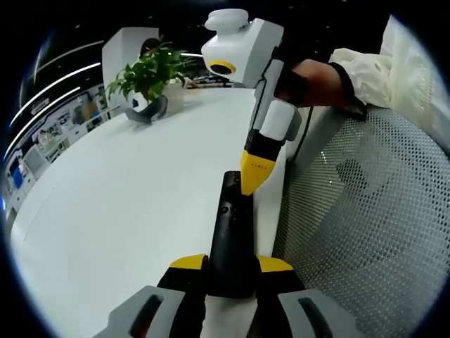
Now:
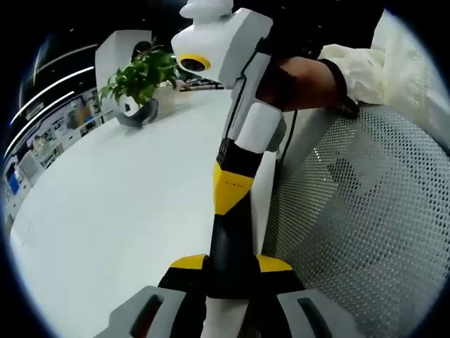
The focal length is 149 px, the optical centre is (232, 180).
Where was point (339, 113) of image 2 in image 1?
[348, 115]
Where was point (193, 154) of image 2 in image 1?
[203, 151]
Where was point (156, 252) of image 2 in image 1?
[165, 247]
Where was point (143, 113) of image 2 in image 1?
[152, 109]
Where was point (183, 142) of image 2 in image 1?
[193, 139]
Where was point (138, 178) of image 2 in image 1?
[148, 173]
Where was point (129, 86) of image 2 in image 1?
[137, 82]
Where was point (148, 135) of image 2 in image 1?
[157, 131]
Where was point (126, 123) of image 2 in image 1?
[135, 119]
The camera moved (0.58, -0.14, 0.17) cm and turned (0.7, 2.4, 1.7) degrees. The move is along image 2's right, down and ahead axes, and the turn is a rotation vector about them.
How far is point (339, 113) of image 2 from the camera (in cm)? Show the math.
Match in image 1: (348, 115)
Lens distortion: too large to triangulate
Depth by eye ≈ 12.9 cm
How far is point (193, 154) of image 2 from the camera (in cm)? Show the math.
Match in image 1: (203, 151)
Lens distortion: small
With the camera's turn undone = (203, 151) rotated by (-0.7, -2.4, -1.7) degrees = (196, 154)
Parallax in x = 196 − 193 = 3 px, too small to triangulate
Depth by eye ≈ 26.7 cm
